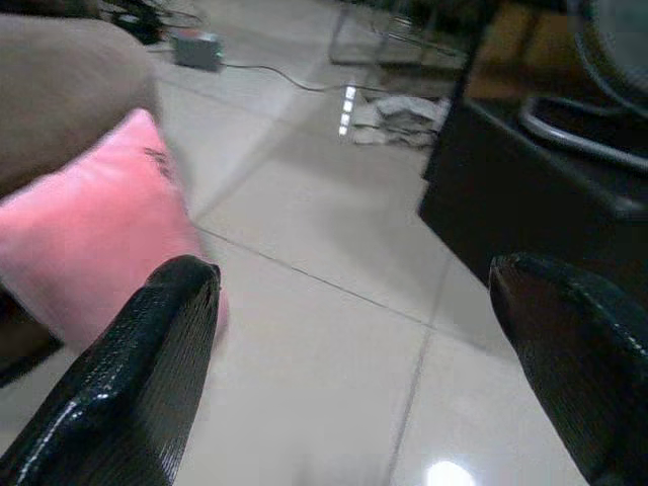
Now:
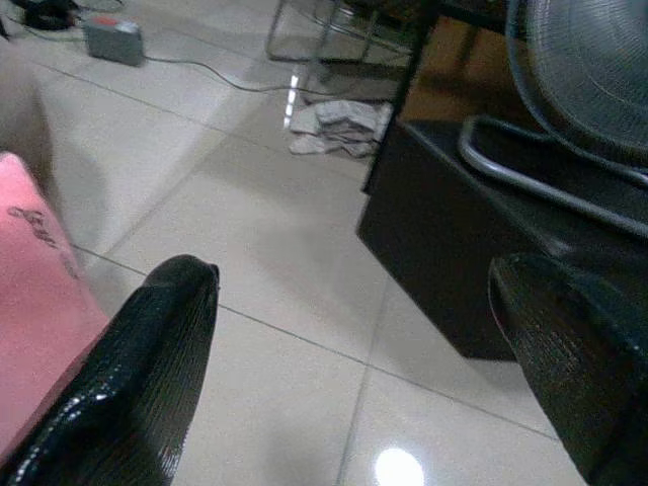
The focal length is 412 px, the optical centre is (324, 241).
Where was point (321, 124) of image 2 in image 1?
[382, 115]
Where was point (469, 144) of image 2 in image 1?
[531, 114]
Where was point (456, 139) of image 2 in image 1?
[517, 110]
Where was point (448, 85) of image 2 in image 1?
[508, 73]
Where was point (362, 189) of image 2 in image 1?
[423, 176]
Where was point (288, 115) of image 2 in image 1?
[349, 112]
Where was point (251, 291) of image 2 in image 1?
[320, 258]
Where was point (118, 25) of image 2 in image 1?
[200, 36]
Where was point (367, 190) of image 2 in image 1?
[426, 177]
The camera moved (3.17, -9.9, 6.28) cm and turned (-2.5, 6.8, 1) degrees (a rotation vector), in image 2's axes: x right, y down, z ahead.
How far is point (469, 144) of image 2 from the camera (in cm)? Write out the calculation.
Match in image 1: (531, 114)
Lens distortion: small
With the camera's turn undone = (531, 114) rotated by (2.5, -6.8, -1) degrees = (473, 98)
Disparity in y = 98 - 144 = -46 px
Pixels from centre = 98 - 241 = -143 px
Depth = (focal length × move down - pixels from centre × move ahead) / disparity = (412 × (-9.9) - (-143) × 6.28) / (-46) = (-4078.8 - (-898.04)) / (-46) = -3180.76 / (-46) = 69.1 cm
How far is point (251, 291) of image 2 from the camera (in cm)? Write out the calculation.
Match in image 1: (320, 258)
Lens distortion: small
With the camera's turn undone = (320, 258) rotated by (2.5, -6.8, -1) degrees = (271, 241)
Disparity in y = 241 - 291 = -50 px
Pixels from centre = 241 - 241 = 0 px
Depth = (focal length × move down - pixels from centre × move ahead) / disparity = (412 × (-9.9) - 0 × 6.28) / (-50) = (-4078.8 - 0) / (-50) = -4078.8 / (-50) = 81.6 cm
